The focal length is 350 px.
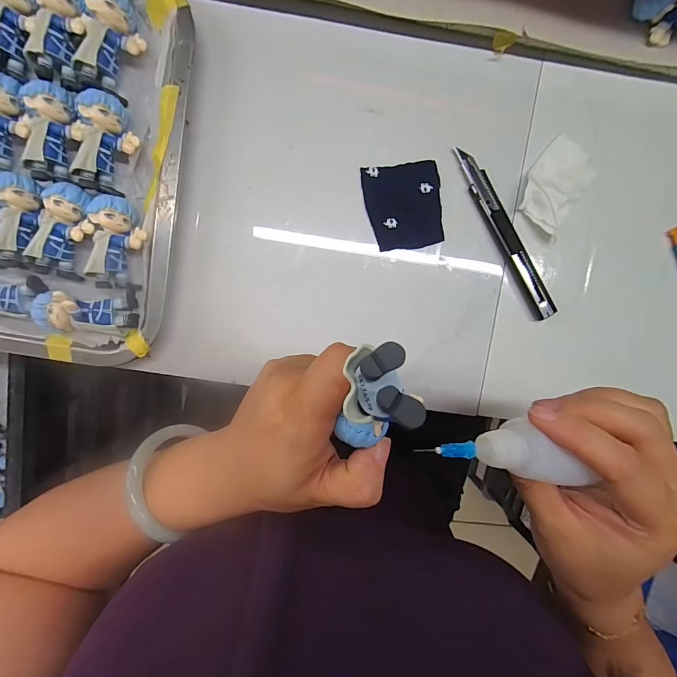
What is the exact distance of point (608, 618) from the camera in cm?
20.1

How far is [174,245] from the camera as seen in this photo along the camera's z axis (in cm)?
25.7

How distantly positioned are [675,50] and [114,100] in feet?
1.260

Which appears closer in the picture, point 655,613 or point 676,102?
point 676,102

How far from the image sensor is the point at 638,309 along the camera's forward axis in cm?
28.9

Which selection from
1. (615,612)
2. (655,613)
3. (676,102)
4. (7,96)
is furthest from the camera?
(655,613)

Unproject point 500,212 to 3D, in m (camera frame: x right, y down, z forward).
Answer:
(0.122, -0.094, 0.266)

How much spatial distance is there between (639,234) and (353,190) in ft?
0.747

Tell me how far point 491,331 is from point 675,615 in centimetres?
97.0

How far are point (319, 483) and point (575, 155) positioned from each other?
296 mm

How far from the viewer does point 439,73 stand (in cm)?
25.5

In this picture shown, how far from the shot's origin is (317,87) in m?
0.252

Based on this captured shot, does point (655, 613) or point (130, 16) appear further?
point (655, 613)

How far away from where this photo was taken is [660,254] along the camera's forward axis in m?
0.281

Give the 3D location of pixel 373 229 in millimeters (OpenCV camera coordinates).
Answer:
(27, -83, 269)

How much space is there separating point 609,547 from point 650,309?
8.56 inches

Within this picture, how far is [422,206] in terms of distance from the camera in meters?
0.269

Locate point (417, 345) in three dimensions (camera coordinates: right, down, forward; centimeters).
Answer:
(6.3, 0.5, 28.2)

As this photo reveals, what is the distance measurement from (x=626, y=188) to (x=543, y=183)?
7.1 cm

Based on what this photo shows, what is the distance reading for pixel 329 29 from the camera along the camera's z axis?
24.1cm

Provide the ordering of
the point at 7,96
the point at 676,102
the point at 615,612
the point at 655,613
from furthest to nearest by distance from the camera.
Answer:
the point at 655,613 → the point at 676,102 → the point at 7,96 → the point at 615,612

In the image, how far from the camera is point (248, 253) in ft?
0.885

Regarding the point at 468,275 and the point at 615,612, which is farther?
the point at 468,275
